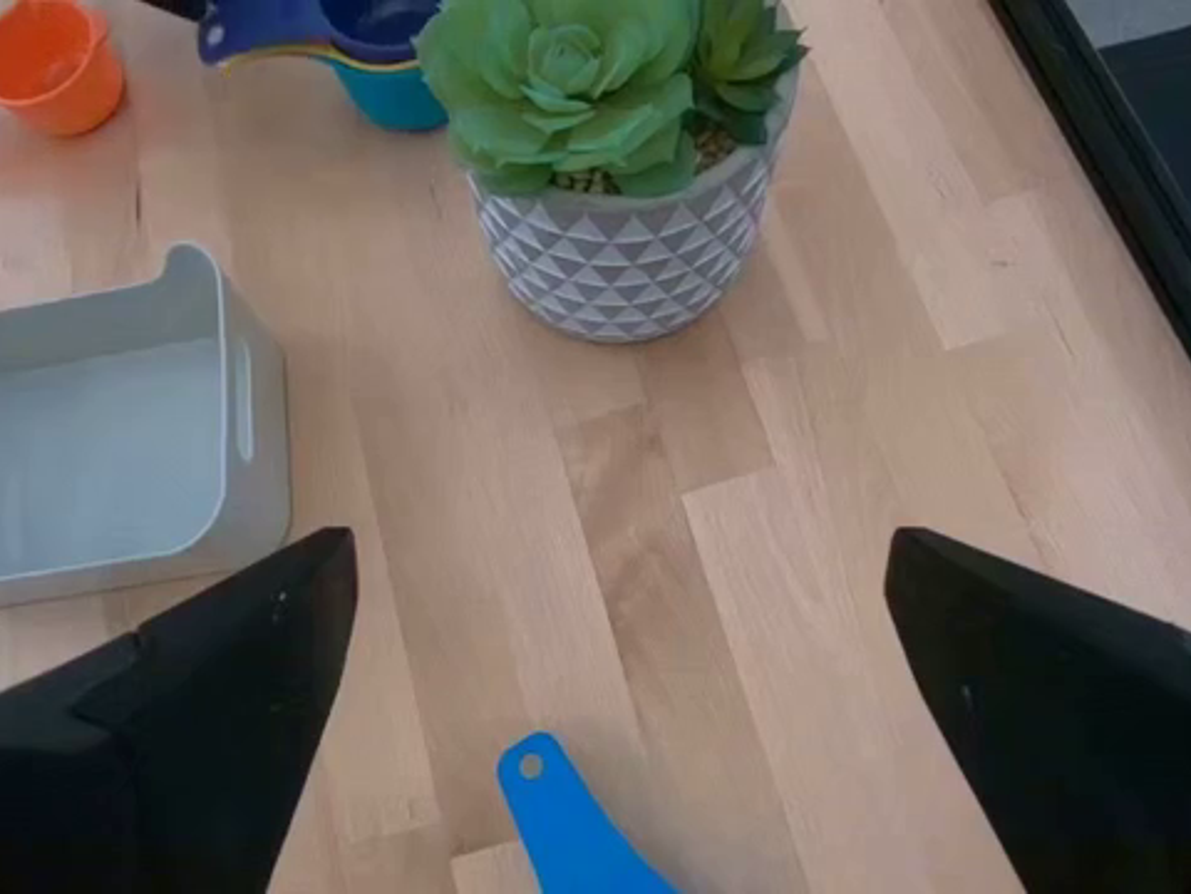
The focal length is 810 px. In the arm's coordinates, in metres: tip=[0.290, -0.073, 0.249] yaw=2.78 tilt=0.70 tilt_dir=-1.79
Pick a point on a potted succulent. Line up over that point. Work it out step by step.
Potted succulent: pixel (616, 100)
Spot straight below the gripper: (643, 679)
Offset right in the image ≈ -0.002 m
Offset up in the image ≈ 0.174 m
Image right, in the arm's axes = (cos(yaw), sin(yaw)) = (cos(2.78), sin(2.78)) = (-0.935, 0.354)
Image up, in the arm's axes = (-sin(yaw), cos(yaw)) = (-0.354, -0.935)
Move = offset right * image right + offset up * image up = -0.002 * (-0.935, 0.354) + 0.174 * (-0.354, -0.935) = (-0.060, -0.163) m
Goal = tip + move = (0.290, -0.073) + (-0.060, -0.163) = (0.230, -0.236) m
Distance to move = sqrt((-0.060)^2 + (-0.163)^2) = 0.174 m
Lined up before moving (within 0.02 m)? 0.174 >= 0.02, so no
